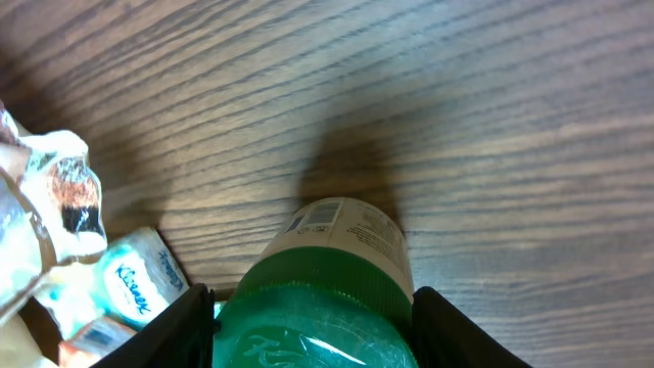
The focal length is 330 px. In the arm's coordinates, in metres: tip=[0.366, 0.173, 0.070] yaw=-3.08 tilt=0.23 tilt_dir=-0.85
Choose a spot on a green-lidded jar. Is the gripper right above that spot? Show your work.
Green-lidded jar: at (317, 312)
Going straight down, the gripper lands at: (323, 304)
Offset right in the image ≈ 0.000 m
Offset up in the image ≈ 0.006 m, ignoring height (the point only appears below the landing spot because of the viewpoint)
Image right, in the arm's axes = (cos(yaw), sin(yaw)) = (cos(-3.08), sin(-3.08)) = (-0.998, -0.062)
Image up, in the arm's axes = (-sin(yaw), cos(yaw)) = (0.062, -0.998)
Move = offset right × image right + offset up × image up = 0.000 × (-0.998, -0.062) + 0.006 × (0.062, -0.998) = (0.000, -0.006) m
New position = tip + move = (0.366, 0.173) + (0.000, -0.006) = (0.366, 0.167) m
Length of the move = √(0.000² + (-0.006)²) = 0.006 m
Lined up (within 0.02 m)? 0.006 < 0.02, so yes
